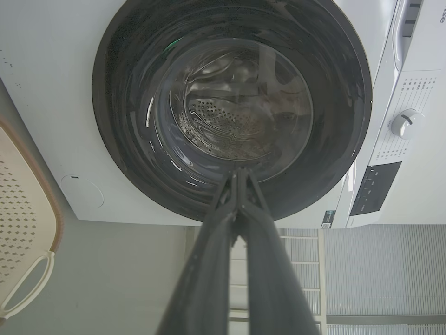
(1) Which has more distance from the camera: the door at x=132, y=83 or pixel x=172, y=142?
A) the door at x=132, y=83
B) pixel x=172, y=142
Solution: B
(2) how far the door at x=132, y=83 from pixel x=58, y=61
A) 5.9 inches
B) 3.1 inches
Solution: A
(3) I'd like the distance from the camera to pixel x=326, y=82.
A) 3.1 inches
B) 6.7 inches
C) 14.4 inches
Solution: C
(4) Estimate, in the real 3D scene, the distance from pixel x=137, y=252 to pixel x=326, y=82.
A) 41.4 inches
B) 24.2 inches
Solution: A
